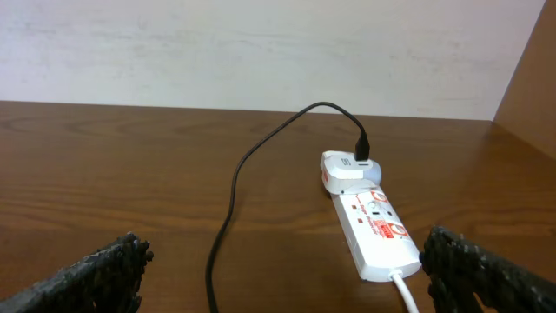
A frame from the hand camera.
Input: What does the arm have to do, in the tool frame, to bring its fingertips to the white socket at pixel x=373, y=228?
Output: Move the gripper 4.1 inches right, 4.8 inches down and 6.6 inches forward.
